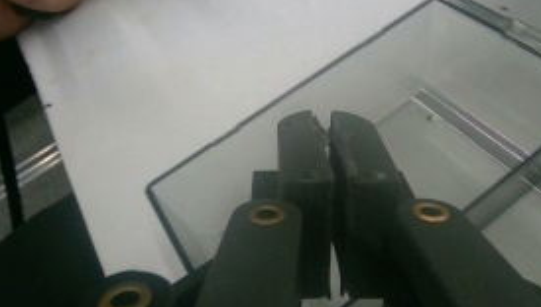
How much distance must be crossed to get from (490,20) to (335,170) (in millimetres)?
89

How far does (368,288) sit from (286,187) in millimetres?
25

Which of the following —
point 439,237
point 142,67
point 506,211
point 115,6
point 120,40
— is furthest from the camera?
point 115,6

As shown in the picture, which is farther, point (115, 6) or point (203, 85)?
point (115, 6)

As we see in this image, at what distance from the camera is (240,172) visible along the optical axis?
0.499 ft

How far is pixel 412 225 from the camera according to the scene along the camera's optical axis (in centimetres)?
6.8

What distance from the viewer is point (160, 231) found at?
0.179 metres

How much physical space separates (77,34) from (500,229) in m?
0.271

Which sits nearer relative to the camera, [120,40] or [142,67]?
[142,67]

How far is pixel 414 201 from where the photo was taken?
0.074 meters

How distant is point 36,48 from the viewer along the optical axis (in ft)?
0.955

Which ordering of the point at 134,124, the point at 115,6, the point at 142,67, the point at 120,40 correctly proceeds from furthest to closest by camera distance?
the point at 115,6
the point at 120,40
the point at 142,67
the point at 134,124

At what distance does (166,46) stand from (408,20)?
0.500ft

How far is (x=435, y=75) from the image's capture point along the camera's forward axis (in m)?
0.185

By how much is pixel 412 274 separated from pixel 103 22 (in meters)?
0.279

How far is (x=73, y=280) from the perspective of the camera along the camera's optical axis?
24.9 centimetres

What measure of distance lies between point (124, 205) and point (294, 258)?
146 millimetres

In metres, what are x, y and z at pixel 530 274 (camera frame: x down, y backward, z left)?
(0.038, -0.130, -0.081)

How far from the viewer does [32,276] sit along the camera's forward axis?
0.863 feet

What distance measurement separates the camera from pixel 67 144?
0.227 metres

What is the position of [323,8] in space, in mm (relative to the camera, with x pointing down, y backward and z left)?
(-80, -234, -30)

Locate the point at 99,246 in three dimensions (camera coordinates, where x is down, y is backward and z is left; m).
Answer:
(0.039, -0.184, 0.072)

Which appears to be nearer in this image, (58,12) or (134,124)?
(134,124)
